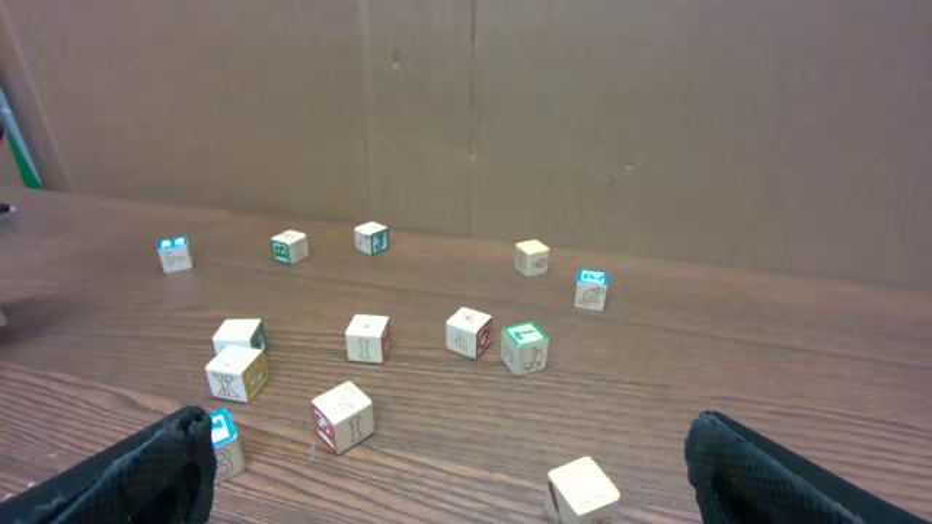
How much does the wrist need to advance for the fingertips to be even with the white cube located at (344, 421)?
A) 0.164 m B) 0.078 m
A
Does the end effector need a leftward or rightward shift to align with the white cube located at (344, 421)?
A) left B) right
A
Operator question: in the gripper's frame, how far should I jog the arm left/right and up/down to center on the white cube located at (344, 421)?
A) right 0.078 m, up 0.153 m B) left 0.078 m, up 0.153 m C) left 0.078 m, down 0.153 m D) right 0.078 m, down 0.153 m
C
